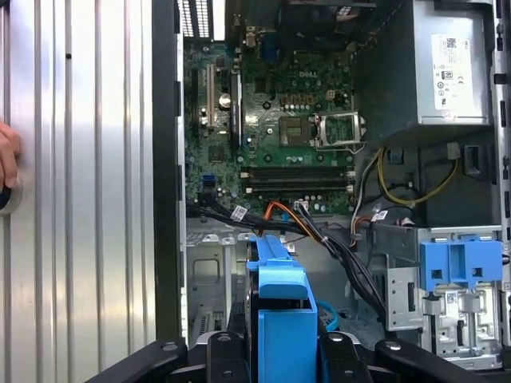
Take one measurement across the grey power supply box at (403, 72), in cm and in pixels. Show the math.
Real span ≈ 17.4 cm
Opposite edges: (354, 72), (489, 72)
Apparent span = 489 − 354 = 135 px
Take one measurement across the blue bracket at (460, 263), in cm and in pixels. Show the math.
Real span ≈ 4.6 cm
Opposite edges: (459, 240), (462, 285)
Apparent span = √((462 − 459)² + (285 − 240)²) = 45 px
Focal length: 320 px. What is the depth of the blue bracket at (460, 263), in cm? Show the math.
Depth = focal length × real span ÷ apparent span = 320 × 4.6 ÷ 45 = 32.7 cm
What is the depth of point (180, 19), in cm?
28.6
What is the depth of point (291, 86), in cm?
45.0
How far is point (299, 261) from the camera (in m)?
0.464
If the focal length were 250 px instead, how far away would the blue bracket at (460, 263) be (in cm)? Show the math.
Depth = focal length × real span ÷ apparent span = 250 × 4.6 ÷ 45 = 25.6 cm
